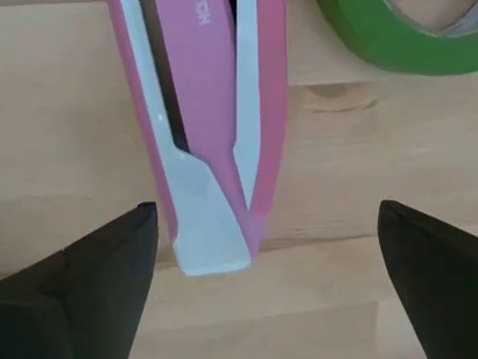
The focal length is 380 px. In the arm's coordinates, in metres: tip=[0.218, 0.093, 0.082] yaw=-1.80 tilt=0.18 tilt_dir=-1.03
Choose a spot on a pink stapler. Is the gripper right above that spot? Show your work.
Pink stapler: at (217, 169)
Spot straight below the gripper: (240, 161)
Error right in the picture ~ -0.010 m
Error up in the picture ~ -0.003 m
Picture right, in the arm's axes = (cos(yaw), sin(yaw)) = (cos(-1.80), sin(-1.80)) = (-0.227, -0.974)
Picture up, in the arm's axes = (-sin(yaw), cos(yaw)) = (0.974, -0.227)
Move = error right * picture right + error up * picture up = -0.010 * (-0.227, -0.974) + (-0.003) * (0.974, -0.227) = (-0.001, 0.010) m
Target = tip + move = (0.218, 0.093) + (-0.001, 0.010) = (0.217, 0.103) m
Distance to move = sqrt((-0.001)**2 + 0.010**2) = 0.010 m
Lined up (within 0.02 m)? 0.010 < 0.02, so yes
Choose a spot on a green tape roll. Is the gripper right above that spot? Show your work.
Green tape roll: at (406, 47)
Spot straight below the gripper: (240, 161)
Error right in the picture ~ 0.081 m
Error up in the picture ~ 0.051 m
Picture right, in the arm's axes = (cos(yaw), sin(yaw)) = (cos(-1.80), sin(-1.80)) = (-0.227, -0.974)
Picture up, in the arm's axes = (-sin(yaw), cos(yaw)) = (0.974, -0.227)
Move = error right * picture right + error up * picture up = 0.081 * (-0.227, -0.974) + 0.051 * (0.974, -0.227) = (0.031, -0.090) m
Target = tip + move = (0.218, 0.093) + (0.031, -0.090) = (0.249, 0.003) m
Distance to move = sqrt(0.031**2 + (-0.090)**2) = 0.095 m
Lined up (within 0.02 m)? 0.095 >= 0.02, so no
